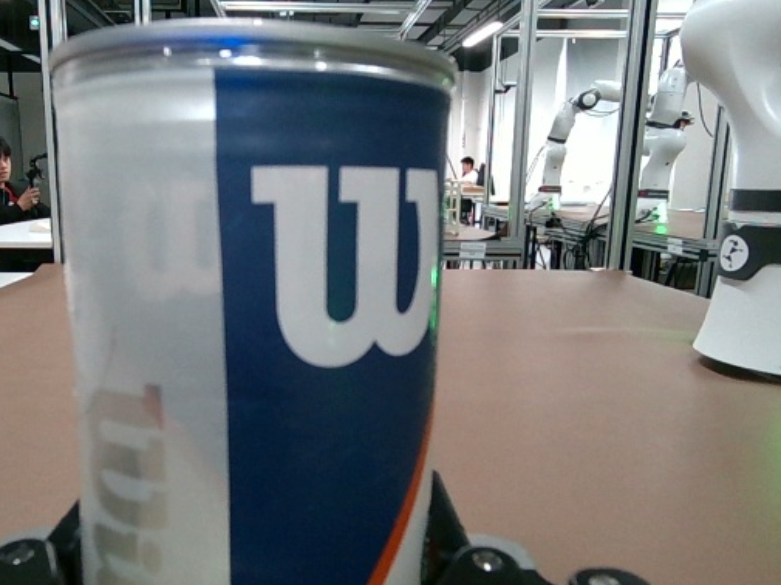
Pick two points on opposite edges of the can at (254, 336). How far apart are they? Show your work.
Actual size: about 6.2 cm
Opposite edges: (73, 336), (436, 336)
Apparent size = 436 - 73 = 363 px
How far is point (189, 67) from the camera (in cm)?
8.1
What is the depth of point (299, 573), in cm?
9.7
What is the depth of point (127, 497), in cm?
9.8
